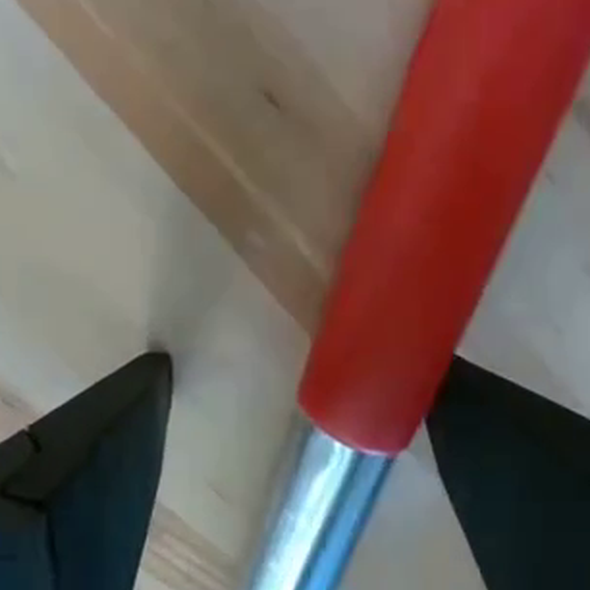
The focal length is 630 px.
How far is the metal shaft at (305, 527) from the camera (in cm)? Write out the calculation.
True size ≈ 1.5 cm
Edge pixels: (275, 515), (353, 547)
Apparent size = √((353 - 275)² + (547 - 515)²) = 84 px
Depth = focal length · true size / apparent size = 630 · 1.5 / 84 = 11.2 cm
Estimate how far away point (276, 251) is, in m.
0.090
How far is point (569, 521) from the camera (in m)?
0.067
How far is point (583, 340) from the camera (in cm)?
10.7
